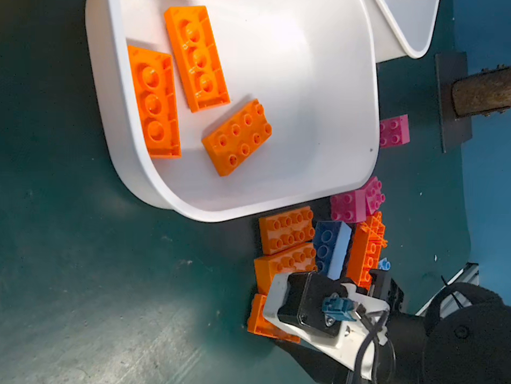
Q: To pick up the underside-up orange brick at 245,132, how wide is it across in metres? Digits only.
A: 0.031
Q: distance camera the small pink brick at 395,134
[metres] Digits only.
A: 0.444
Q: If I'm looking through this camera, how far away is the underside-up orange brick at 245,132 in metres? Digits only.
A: 0.290
